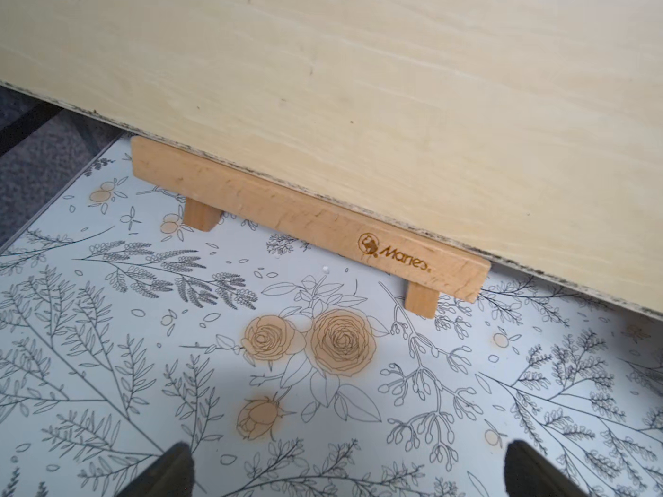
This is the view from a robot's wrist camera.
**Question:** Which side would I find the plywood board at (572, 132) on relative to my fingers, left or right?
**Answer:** right

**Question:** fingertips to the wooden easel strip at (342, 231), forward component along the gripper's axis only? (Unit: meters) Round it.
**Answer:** 0.09 meters

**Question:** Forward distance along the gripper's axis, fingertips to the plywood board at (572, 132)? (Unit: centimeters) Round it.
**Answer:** 8 centimeters

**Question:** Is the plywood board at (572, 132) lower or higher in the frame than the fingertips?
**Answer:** higher

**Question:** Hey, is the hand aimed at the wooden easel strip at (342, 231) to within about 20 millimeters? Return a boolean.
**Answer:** false

